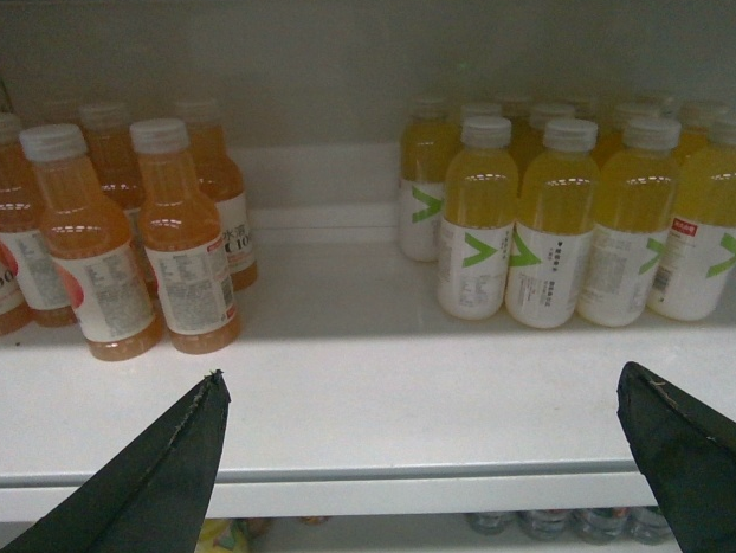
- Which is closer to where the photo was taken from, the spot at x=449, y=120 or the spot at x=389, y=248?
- The spot at x=449, y=120.
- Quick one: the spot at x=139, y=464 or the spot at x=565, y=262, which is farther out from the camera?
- The spot at x=565, y=262.
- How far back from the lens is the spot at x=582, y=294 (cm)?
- 43.2 cm.
